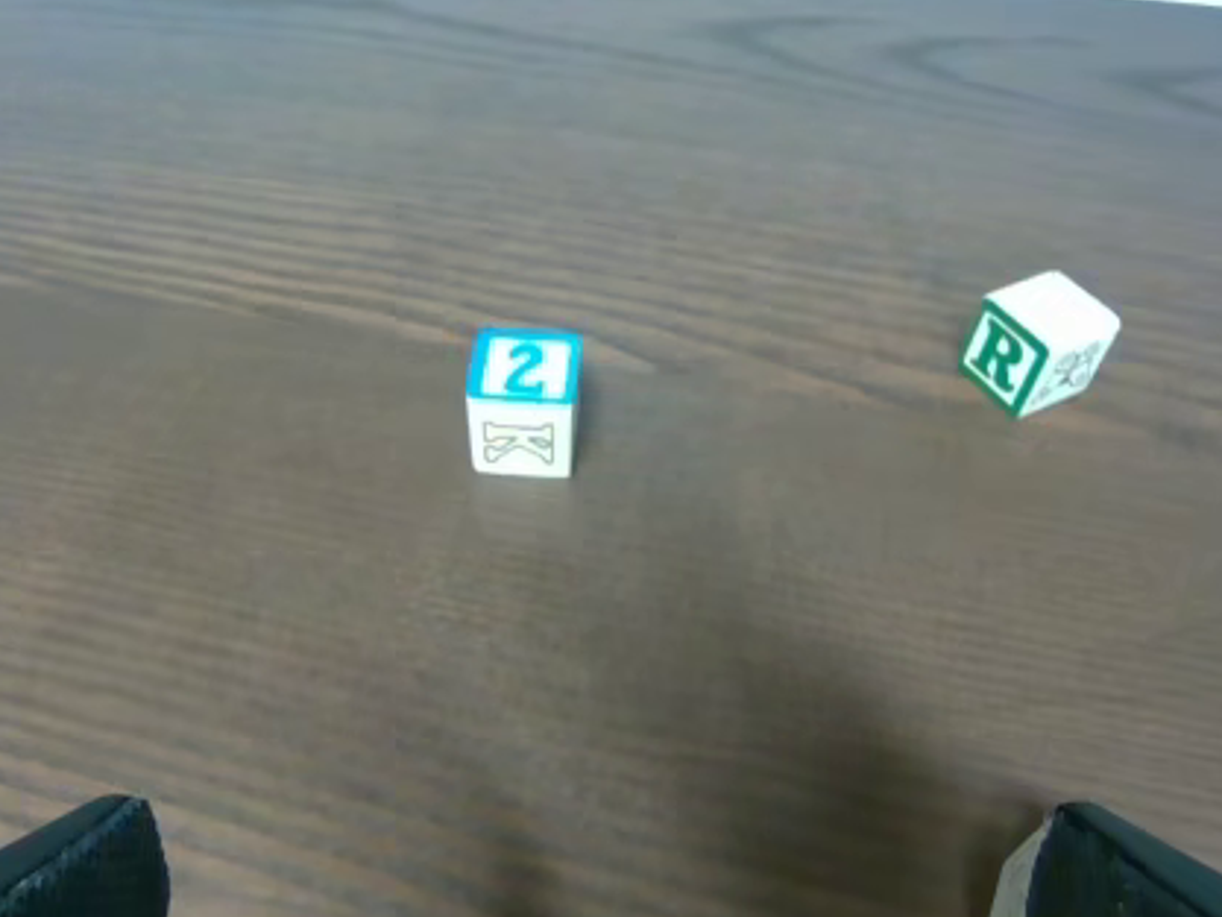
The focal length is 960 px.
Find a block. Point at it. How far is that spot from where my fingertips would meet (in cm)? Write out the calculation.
Where the fingertips would meet: at (580, 853), depth ≈ 9.5 cm
Block: at (1041, 338), depth ≈ 28.1 cm
Forward = object depth - fingertip depth = 28.1 - 9.5 = 18.6 cm
Right of the fingertips ≈ 13.5 cm
Down from the fingertips ≈ -8.7 cm
Distance = √(forward² + right² + down²) = √(18.6² + 13.5² + (-8.7)²) = 24.6 cm
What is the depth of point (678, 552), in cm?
26.4
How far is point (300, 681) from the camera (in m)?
0.23
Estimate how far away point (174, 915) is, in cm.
20.0
